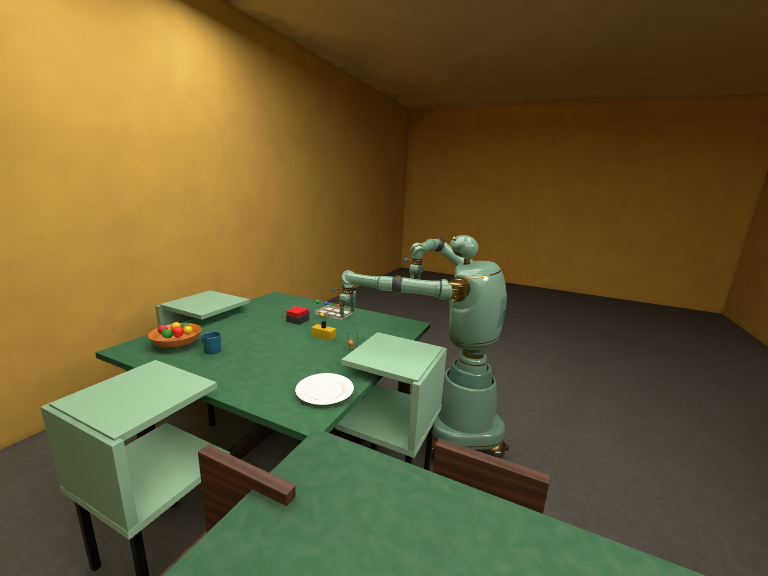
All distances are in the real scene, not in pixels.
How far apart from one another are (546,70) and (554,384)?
3.720 metres

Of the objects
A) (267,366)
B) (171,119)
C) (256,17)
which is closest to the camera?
(267,366)

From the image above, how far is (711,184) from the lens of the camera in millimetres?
5255

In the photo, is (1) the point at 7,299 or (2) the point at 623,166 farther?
(2) the point at 623,166

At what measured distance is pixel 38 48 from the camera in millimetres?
2045

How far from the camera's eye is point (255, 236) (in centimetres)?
377.2

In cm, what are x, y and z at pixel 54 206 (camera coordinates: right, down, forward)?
(-204.8, -50.7, 222.1)

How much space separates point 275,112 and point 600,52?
3456 millimetres

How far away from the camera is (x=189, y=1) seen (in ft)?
9.091

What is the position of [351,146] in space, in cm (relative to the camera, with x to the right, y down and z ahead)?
(-47.1, -205.2, 518.3)

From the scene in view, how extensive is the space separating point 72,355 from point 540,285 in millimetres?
6516

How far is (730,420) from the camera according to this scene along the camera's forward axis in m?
2.820

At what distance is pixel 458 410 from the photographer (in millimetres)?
2112

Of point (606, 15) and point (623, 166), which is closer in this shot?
point (606, 15)

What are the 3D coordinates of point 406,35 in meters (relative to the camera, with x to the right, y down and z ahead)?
(0.223, -2.506, 3.547)

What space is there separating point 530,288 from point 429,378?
5372 mm

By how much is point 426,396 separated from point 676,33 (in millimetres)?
4024

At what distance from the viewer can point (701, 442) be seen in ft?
8.351

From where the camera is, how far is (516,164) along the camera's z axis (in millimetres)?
6294

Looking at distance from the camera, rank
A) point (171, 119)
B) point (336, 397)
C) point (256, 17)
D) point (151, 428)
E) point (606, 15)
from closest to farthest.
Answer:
point (336, 397), point (151, 428), point (171, 119), point (606, 15), point (256, 17)

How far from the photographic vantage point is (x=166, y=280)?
295.7 centimetres

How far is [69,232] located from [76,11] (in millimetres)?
1338

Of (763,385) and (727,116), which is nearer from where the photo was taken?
(763,385)
